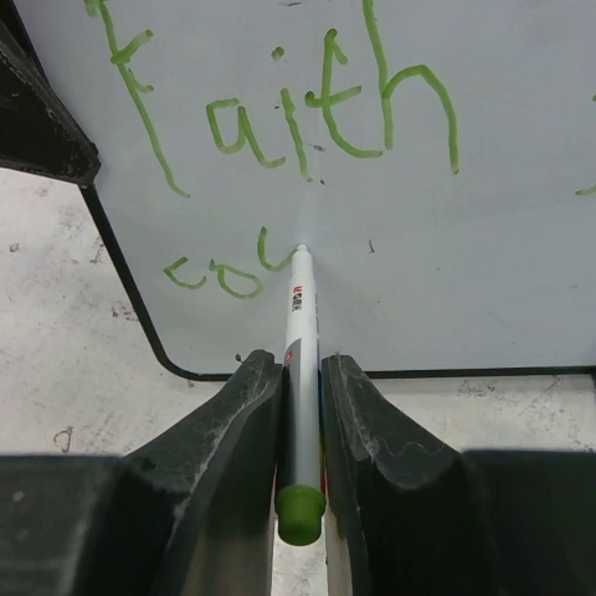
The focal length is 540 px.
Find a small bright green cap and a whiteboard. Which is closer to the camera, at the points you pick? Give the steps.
Small bright green cap: pixel (298, 499), depth ≈ 9.8 cm
Whiteboard: pixel (587, 222), depth ≈ 20.2 cm
Comparison: 9.8 < 20.2
Answer: small bright green cap
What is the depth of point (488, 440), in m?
0.264
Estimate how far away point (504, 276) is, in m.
0.222
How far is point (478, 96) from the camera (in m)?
0.172
